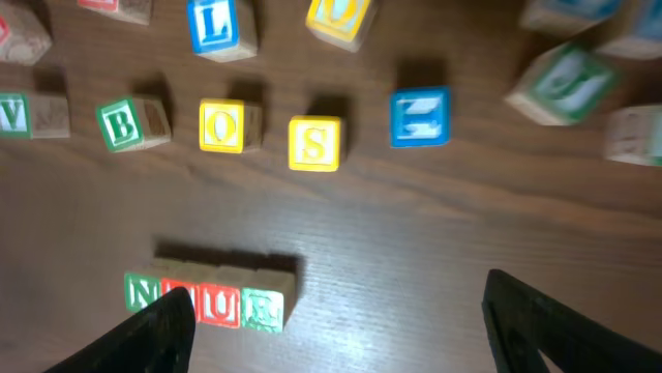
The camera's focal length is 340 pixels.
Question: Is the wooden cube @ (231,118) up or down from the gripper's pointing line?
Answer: up

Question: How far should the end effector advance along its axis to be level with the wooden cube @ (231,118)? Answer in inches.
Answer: 5.2

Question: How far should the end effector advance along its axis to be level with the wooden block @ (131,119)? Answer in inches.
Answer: 5.7

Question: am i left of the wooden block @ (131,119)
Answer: no

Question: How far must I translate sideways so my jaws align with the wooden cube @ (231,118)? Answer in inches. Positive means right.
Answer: -2.4

